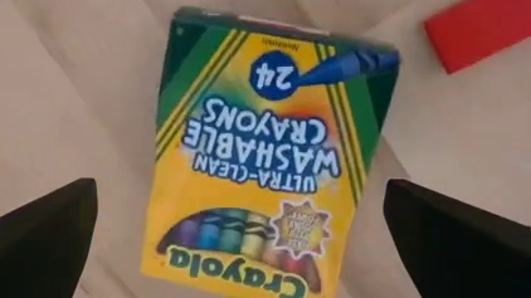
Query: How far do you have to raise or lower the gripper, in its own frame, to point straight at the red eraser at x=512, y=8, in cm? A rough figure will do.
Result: Up: 5 cm.
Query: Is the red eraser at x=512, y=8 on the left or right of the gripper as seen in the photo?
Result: Right.
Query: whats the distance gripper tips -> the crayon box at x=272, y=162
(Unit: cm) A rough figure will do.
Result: Approximately 3 cm.
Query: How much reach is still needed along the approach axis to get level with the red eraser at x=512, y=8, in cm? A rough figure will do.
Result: Approximately 3 cm.
